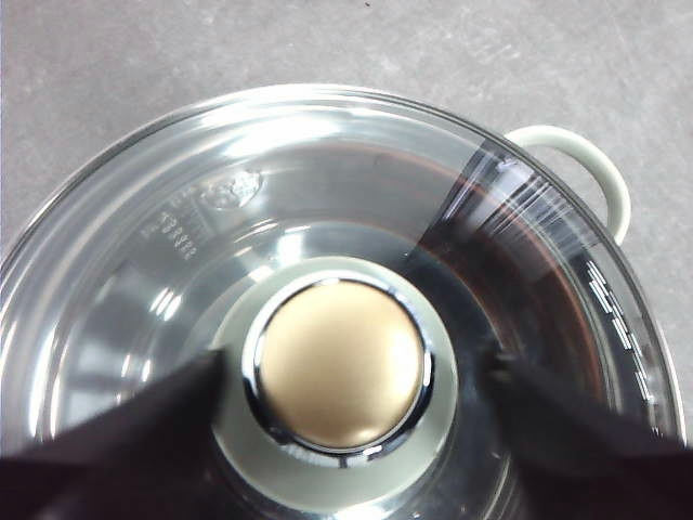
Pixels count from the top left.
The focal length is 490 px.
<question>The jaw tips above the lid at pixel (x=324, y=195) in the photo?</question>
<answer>No.</answer>
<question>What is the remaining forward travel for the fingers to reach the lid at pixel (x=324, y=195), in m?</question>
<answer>0.101 meters.</answer>
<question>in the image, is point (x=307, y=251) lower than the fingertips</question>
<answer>No.</answer>
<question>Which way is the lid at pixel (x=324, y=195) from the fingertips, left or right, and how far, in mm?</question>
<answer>13 millimeters left.</answer>
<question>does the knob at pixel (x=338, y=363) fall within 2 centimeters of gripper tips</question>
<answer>Yes.</answer>
